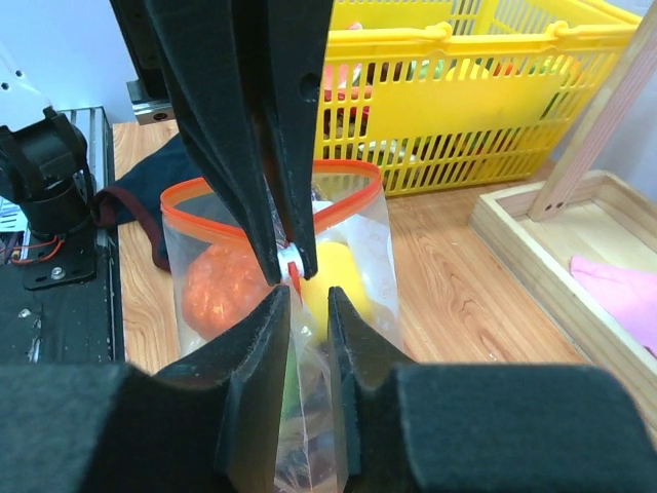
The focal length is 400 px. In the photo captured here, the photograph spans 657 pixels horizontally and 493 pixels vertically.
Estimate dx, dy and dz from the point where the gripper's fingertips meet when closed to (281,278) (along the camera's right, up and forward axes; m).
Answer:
(-0.012, 0.005, 0.019)

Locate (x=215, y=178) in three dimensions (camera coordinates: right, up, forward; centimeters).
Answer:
(-4.7, 2.8, 16.9)

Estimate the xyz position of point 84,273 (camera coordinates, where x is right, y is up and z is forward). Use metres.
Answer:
(-0.269, -0.033, 0.443)

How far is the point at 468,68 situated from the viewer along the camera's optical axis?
1.437ft

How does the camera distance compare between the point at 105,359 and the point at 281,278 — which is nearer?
the point at 281,278

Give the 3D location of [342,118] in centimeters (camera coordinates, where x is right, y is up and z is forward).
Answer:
(1.9, 14.1, 45.2)

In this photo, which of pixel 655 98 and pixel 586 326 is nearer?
pixel 586 326

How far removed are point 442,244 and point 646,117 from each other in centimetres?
36.0

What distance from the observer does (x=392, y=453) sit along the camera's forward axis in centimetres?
3.7

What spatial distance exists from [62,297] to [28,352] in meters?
0.067

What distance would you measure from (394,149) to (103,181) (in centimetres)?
41.2

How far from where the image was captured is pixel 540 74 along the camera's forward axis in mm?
472

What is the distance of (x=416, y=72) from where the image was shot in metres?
0.422

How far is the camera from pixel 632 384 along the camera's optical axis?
1.236 ft

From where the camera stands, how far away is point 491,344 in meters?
0.426

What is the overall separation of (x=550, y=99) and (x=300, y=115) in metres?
0.496

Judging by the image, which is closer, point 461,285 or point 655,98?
point 461,285

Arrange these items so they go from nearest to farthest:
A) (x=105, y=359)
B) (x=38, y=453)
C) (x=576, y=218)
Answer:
(x=38, y=453) → (x=105, y=359) → (x=576, y=218)

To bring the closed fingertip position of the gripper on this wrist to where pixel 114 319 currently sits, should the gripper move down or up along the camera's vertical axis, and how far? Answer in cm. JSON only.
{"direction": "down", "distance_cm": 6.0}

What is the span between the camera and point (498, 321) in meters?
0.447

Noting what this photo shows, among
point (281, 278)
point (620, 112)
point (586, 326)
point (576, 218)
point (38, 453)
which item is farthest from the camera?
point (576, 218)

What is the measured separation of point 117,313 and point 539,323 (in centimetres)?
46.4

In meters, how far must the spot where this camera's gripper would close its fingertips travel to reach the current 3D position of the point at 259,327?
0.049

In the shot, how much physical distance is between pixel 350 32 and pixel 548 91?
0.288 meters

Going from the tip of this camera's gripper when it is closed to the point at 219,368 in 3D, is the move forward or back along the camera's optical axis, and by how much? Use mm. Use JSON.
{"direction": "back", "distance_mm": 75}

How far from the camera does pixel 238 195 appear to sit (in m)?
0.147

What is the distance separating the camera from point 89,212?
494 mm
